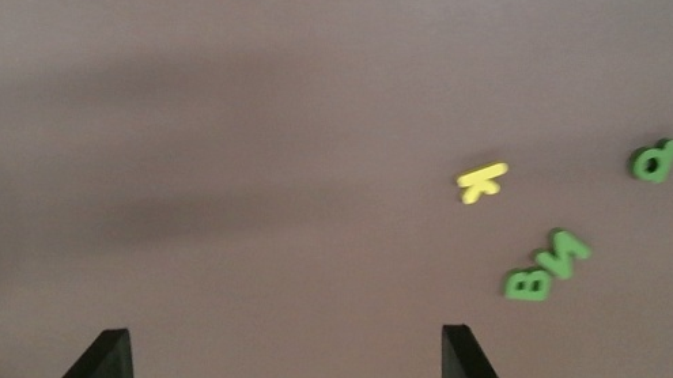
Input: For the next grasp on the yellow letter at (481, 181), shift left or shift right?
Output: right
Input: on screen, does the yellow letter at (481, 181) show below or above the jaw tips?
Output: above
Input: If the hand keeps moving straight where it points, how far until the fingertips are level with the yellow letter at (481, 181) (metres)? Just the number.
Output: 0.207
